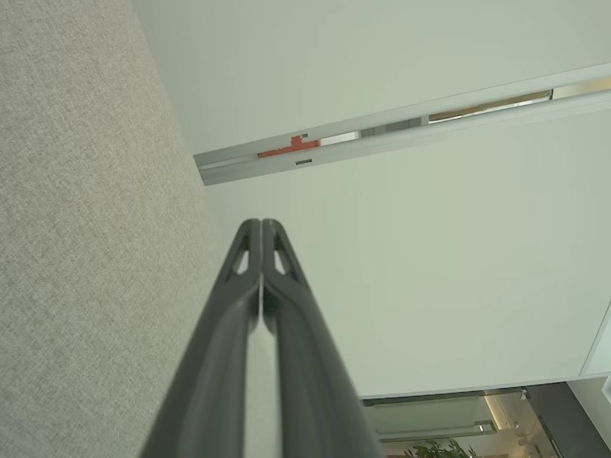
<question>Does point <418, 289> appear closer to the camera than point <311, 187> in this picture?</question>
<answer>no</answer>
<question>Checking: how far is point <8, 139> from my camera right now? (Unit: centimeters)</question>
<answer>15.3</answer>
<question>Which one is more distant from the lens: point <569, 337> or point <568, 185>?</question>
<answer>point <569, 337></answer>
